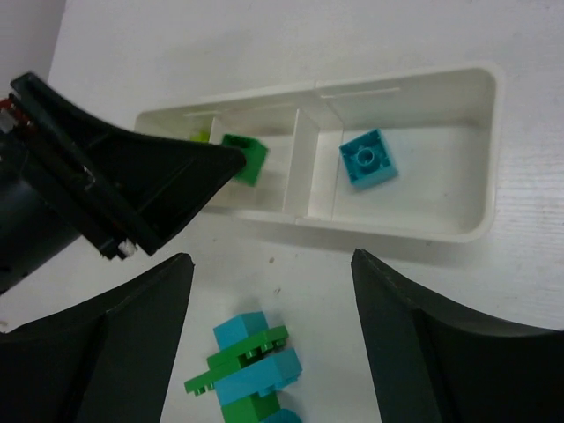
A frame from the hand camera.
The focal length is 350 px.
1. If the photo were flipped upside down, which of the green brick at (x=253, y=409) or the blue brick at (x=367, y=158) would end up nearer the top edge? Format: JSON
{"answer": "the green brick"}
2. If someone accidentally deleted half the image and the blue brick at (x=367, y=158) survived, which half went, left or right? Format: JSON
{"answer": "left"}
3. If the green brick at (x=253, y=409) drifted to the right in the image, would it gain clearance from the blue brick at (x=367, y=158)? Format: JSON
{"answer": "no"}
